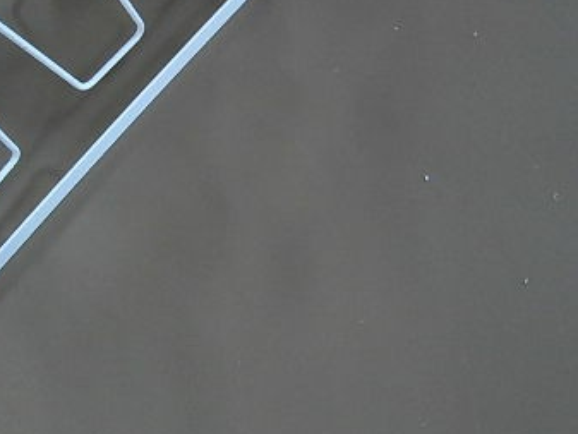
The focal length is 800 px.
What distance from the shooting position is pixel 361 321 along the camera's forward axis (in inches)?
14.73

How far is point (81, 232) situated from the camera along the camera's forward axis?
39.0 centimetres

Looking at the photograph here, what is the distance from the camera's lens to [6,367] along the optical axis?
380 millimetres

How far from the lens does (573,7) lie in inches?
15.55

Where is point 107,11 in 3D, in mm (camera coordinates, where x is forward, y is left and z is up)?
(408, 94, 106)

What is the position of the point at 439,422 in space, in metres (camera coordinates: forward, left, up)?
(0.364, -0.068, -0.093)

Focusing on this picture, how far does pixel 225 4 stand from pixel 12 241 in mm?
158

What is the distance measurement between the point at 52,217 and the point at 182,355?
0.310 ft

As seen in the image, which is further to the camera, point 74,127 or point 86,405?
point 74,127

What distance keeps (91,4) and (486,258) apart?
0.774 ft

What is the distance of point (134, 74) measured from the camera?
1.318 ft

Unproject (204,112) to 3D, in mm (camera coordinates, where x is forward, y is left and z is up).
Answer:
(397, 42, 52)

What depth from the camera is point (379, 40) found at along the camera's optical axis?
0.398 meters

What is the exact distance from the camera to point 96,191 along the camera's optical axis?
39.3 cm

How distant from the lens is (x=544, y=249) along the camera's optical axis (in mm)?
375

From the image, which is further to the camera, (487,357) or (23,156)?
(23,156)

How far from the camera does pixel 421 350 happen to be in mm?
370

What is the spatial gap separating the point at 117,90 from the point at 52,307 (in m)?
0.113

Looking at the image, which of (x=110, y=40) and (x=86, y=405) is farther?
(x=110, y=40)

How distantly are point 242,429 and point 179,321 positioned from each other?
2.29 inches

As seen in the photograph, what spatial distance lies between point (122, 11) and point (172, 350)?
0.573ft
